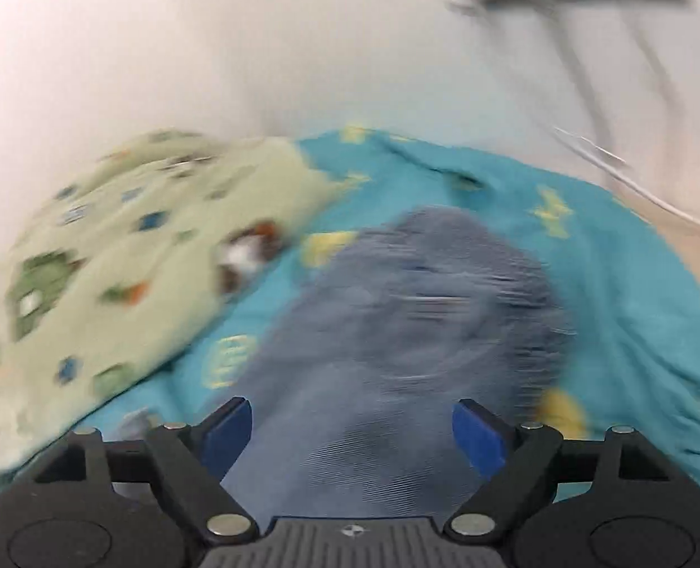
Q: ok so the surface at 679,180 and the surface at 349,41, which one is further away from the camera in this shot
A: The surface at 349,41.
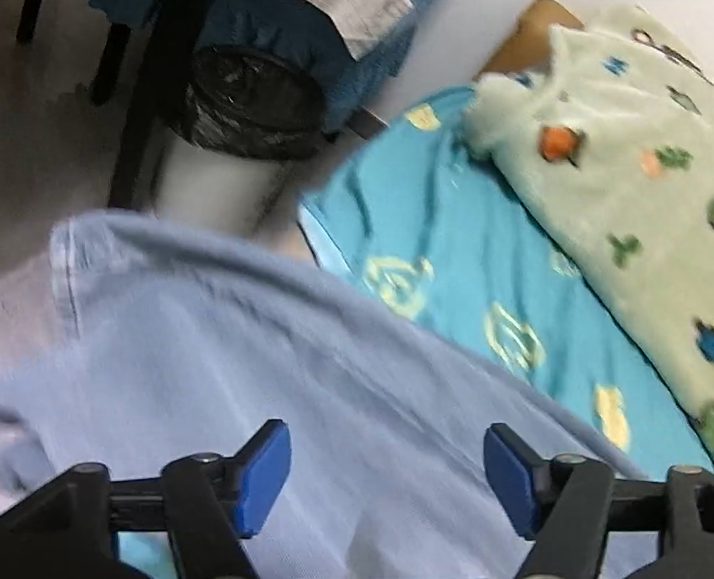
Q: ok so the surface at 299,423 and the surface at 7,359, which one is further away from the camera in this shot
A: The surface at 7,359.
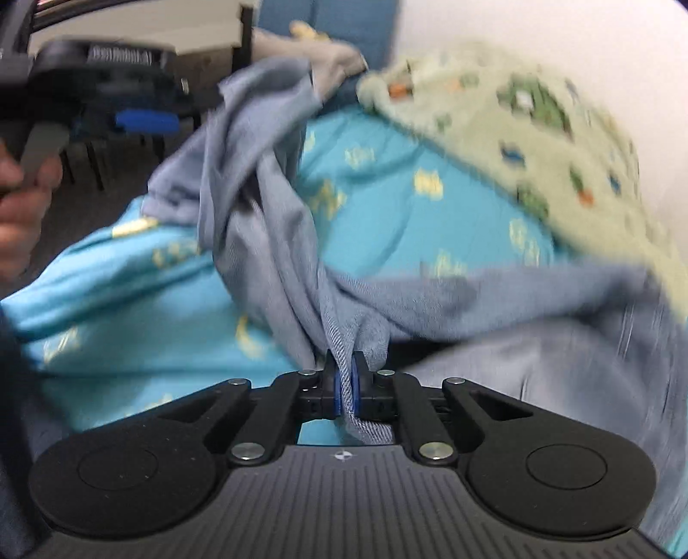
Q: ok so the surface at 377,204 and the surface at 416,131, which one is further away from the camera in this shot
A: The surface at 416,131.
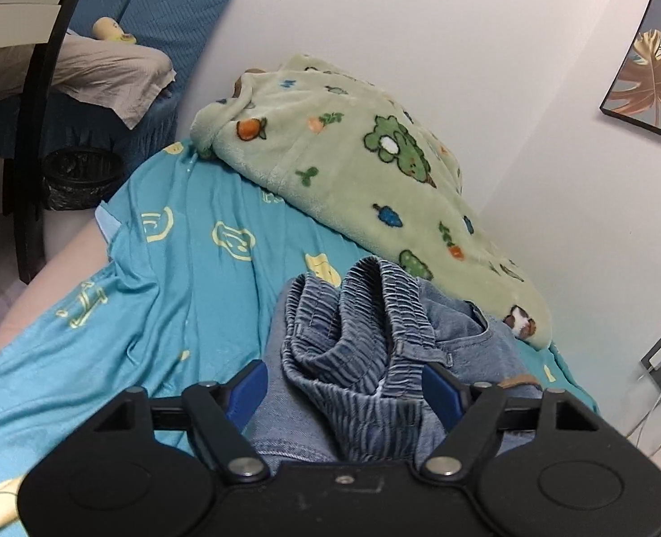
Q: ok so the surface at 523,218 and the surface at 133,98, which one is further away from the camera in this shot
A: The surface at 523,218.
